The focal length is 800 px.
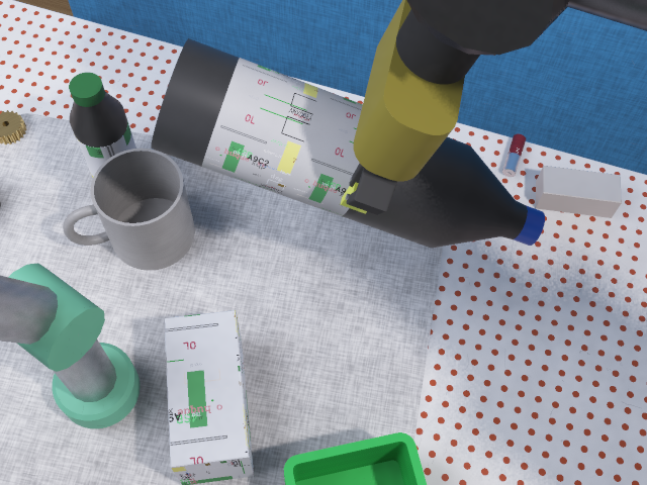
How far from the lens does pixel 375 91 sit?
521 millimetres

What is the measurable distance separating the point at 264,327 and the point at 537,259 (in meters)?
0.290

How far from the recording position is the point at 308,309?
31.33 inches

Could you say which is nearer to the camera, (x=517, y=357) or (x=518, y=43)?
(x=518, y=43)

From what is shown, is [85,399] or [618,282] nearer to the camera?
[85,399]

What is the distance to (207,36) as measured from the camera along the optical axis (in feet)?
3.796

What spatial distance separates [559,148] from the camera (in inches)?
43.92

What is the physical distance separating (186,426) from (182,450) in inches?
0.76

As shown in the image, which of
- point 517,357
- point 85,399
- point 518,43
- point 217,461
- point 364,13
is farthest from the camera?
point 364,13

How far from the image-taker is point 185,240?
804 mm

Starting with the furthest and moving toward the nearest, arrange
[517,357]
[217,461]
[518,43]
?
[517,357] > [217,461] > [518,43]

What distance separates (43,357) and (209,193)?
12.92 inches

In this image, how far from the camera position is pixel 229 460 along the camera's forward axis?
654 mm

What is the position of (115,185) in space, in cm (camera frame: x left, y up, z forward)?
(20.7, 5.7, 79.8)

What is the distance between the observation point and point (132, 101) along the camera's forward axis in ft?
3.002

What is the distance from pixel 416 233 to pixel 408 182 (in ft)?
0.153

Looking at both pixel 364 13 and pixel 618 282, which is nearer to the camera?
pixel 618 282

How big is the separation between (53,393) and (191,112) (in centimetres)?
30.9

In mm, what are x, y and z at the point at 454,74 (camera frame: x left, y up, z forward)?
(-81, 104, 495)

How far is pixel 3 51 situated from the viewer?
0.946 metres

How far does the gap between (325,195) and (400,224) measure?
63 mm

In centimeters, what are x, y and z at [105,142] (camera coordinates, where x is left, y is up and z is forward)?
(20.9, 9.5, 77.0)

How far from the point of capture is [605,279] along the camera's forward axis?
0.820m
